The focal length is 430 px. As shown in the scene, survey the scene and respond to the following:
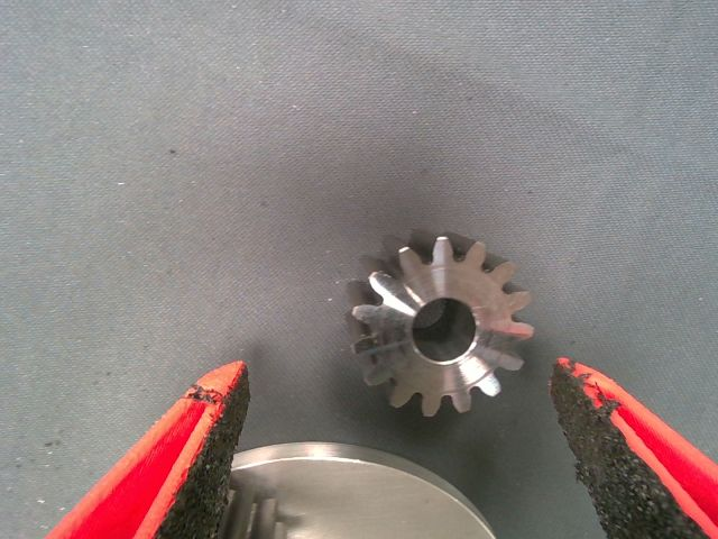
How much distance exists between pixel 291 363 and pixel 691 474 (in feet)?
0.280

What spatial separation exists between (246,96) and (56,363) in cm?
8.3

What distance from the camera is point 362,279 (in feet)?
0.366

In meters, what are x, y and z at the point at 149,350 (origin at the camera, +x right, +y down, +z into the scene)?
(-0.056, 0.023, 0.110)

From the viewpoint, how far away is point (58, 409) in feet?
0.363

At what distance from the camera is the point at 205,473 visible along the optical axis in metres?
0.069

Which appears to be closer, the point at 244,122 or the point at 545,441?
the point at 244,122

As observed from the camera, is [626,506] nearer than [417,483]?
Yes

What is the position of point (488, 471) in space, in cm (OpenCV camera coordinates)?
(3.6, 6.2, 12.7)

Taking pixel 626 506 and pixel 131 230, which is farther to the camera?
pixel 131 230

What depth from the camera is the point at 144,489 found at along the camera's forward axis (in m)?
0.061

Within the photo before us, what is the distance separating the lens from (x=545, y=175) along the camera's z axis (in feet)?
0.366

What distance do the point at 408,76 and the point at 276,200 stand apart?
0.145ft

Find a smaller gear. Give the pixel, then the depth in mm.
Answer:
[443, 326], 107 mm

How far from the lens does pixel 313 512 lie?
0.118 metres

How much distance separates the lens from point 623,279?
11.8cm

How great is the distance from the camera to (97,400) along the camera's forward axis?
11.1cm
